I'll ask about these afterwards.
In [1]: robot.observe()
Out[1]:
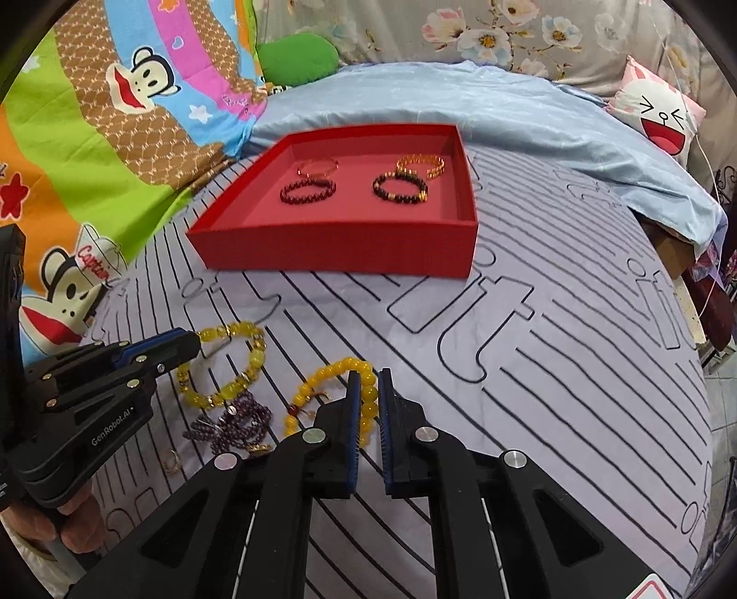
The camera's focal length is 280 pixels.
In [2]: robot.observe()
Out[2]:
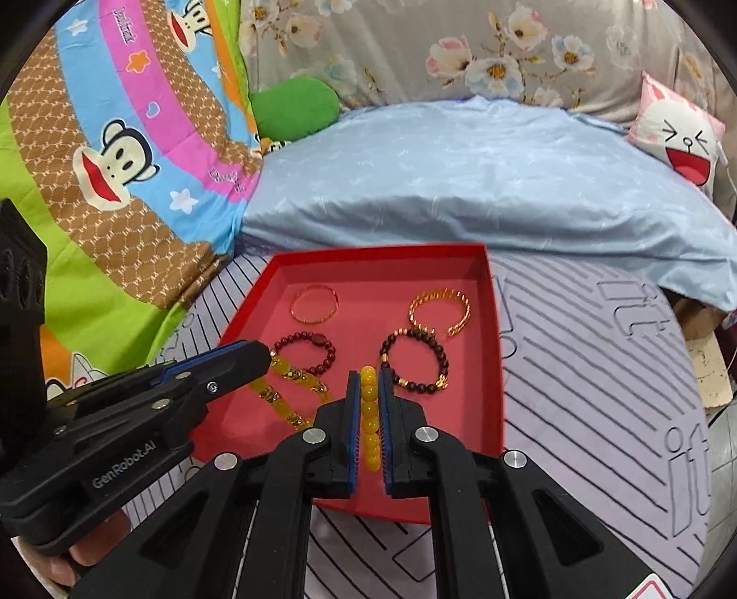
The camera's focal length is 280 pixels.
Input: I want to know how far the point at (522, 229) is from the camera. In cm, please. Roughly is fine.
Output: 36 cm
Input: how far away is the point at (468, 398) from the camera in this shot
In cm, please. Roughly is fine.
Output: 21 cm
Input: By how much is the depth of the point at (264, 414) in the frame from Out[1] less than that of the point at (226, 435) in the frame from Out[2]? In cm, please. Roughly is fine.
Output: 7 cm
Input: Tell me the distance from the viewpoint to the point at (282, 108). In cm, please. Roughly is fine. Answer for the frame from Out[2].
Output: 79 cm
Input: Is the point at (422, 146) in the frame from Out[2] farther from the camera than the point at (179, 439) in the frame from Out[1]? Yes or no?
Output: Yes
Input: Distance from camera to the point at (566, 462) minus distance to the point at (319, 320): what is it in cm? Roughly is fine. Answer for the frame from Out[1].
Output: -8 cm
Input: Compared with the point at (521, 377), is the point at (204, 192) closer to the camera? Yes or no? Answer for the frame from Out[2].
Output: No
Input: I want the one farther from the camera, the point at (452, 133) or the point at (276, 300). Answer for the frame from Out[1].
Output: The point at (452, 133)
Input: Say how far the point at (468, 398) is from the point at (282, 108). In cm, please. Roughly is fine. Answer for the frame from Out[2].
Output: 104 cm
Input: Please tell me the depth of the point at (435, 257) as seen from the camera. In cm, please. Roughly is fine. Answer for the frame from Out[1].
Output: 19 cm
